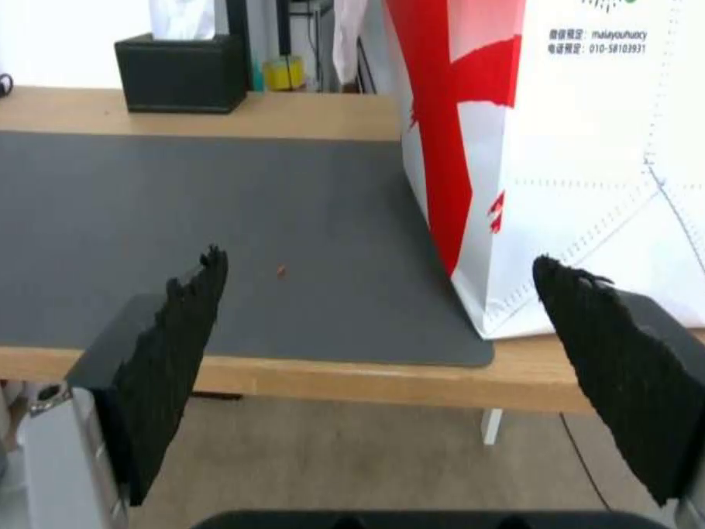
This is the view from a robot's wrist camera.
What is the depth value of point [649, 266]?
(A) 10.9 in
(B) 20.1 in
(A) 10.9 in
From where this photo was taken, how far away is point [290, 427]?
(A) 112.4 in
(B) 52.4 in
(B) 52.4 in
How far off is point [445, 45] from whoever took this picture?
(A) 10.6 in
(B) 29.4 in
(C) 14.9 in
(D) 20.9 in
(A) 10.6 in
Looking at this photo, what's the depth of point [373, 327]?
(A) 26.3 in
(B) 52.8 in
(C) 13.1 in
(C) 13.1 in
